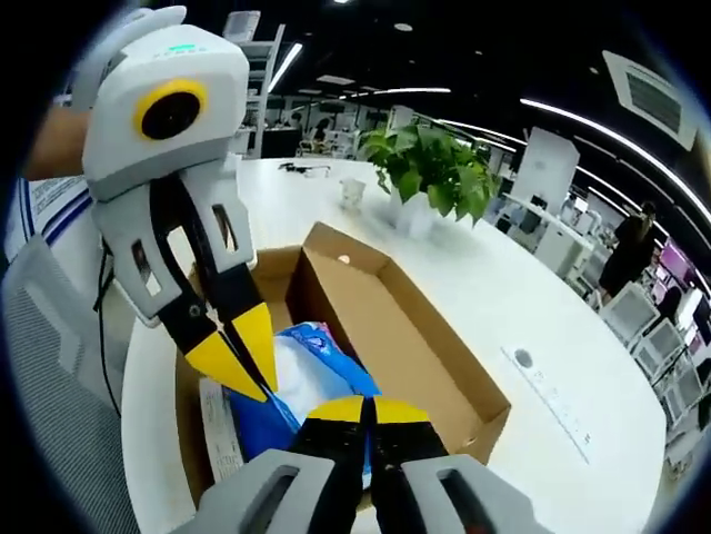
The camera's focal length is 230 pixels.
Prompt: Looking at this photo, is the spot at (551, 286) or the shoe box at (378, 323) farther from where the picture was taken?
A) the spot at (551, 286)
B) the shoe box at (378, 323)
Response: A

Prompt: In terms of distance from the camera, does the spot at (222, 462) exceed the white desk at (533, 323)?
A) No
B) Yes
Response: A

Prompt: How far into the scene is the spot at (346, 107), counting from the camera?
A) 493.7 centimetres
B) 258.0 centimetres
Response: A

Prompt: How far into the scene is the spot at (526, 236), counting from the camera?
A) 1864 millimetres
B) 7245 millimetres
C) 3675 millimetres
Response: C

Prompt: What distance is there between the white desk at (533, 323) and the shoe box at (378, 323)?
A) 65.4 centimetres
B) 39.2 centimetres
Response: B

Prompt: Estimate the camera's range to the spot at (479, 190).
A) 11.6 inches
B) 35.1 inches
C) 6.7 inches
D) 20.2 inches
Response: D

